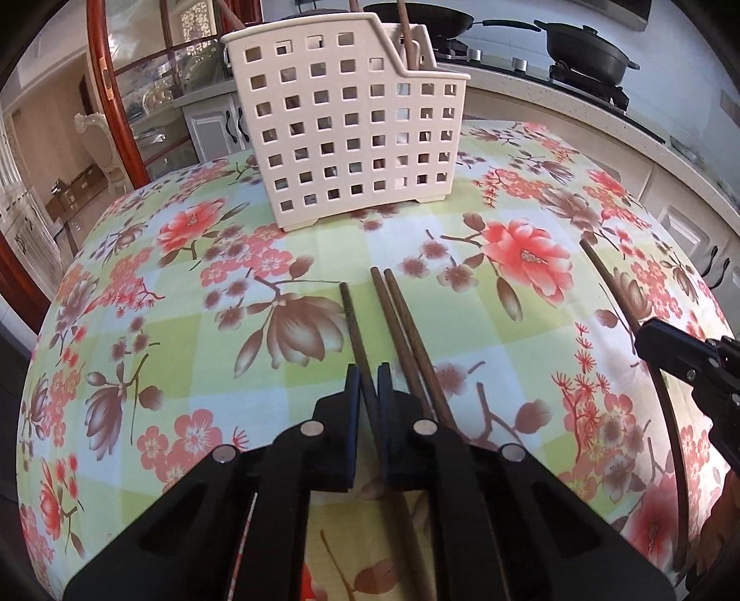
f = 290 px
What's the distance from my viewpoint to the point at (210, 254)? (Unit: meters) I'd say 0.195 meters.
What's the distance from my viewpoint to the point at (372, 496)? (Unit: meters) I'd say 0.098 meters.
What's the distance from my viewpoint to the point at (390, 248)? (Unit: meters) I'd say 0.185 meters.
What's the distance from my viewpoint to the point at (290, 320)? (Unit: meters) I'd say 0.154 meters.
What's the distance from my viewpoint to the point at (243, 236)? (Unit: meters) I'd say 0.204 meters.
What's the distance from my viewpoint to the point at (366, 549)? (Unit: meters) I'd say 0.083 meters.
